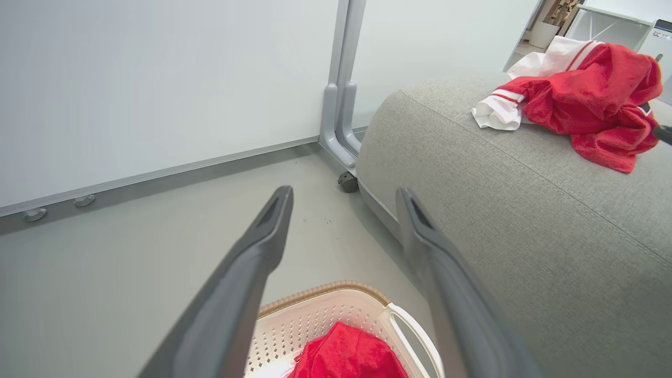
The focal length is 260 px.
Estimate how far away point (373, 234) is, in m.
0.62
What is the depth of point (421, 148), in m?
0.42
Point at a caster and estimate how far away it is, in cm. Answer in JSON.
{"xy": [348, 184], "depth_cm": 70.2}
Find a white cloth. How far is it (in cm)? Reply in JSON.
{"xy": [497, 114], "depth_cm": 35.3}
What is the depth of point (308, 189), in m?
0.70
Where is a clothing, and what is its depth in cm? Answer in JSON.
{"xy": [586, 85], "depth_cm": 29.4}
